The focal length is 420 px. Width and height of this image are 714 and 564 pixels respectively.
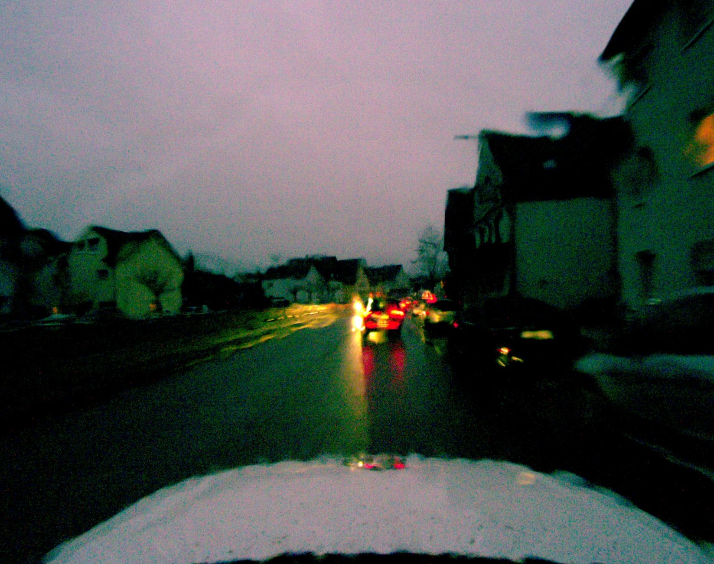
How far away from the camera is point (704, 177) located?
8.48 meters

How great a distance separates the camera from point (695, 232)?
8871mm

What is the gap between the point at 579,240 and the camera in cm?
1810

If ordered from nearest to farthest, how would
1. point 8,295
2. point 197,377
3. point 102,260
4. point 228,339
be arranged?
point 197,377 → point 228,339 → point 8,295 → point 102,260

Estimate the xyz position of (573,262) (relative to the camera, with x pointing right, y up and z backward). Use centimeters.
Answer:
(947, 84, -1814)

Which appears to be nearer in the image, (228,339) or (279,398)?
(279,398)

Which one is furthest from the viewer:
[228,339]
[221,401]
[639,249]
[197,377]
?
[228,339]

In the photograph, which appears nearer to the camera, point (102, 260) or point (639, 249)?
point (639, 249)

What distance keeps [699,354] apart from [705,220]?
25.0 ft

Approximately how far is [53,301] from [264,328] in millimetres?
32378

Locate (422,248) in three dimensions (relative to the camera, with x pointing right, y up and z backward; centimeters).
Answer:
(380, 190, -2450)

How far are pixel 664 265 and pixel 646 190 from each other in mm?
2454

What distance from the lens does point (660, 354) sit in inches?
128

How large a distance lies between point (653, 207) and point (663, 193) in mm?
618

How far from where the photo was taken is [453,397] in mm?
6431

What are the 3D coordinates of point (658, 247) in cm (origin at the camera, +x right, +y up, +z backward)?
(761, 86, -1043)

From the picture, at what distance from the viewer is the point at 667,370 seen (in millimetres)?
3077

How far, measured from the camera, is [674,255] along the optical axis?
9693 mm

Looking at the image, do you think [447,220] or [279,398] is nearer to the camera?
[279,398]

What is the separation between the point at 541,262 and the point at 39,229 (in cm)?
3276

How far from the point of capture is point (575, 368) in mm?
4492

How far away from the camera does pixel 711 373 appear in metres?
2.70

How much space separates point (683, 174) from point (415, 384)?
7.71 metres
